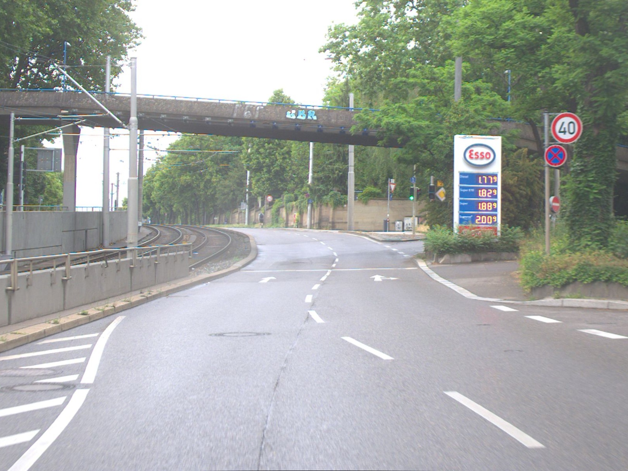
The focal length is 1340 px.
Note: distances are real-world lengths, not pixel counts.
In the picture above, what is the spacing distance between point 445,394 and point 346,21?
53.6 m

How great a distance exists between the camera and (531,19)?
122 feet

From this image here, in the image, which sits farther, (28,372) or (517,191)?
(517,191)

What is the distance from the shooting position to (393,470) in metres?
8.19

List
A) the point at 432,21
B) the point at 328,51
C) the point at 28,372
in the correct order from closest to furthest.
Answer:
the point at 28,372
the point at 328,51
the point at 432,21

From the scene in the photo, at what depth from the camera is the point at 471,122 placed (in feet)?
171

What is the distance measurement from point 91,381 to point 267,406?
9.19 feet

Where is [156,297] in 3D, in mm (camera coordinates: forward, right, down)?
(27195, -3197, 1252)

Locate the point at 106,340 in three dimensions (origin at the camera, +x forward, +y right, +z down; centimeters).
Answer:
(1796, -277, 140)

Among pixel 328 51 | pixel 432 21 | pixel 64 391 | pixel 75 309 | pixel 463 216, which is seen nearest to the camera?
pixel 64 391

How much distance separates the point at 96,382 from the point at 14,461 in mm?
4277

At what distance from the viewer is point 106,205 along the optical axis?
69.2m

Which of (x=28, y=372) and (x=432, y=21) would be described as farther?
(x=432, y=21)

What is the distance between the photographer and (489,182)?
167ft

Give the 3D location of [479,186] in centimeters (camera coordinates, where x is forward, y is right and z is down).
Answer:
(5073, 623, -183)

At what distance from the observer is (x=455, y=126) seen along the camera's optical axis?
52918mm

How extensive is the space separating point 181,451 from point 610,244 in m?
18.5

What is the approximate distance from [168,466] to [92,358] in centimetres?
734

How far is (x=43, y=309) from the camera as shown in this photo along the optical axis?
65.3 feet

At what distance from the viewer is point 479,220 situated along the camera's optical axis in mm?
50691

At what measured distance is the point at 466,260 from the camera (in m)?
48.8

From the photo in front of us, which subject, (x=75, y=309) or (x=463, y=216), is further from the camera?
(x=463, y=216)

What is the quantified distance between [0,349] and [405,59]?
47029mm
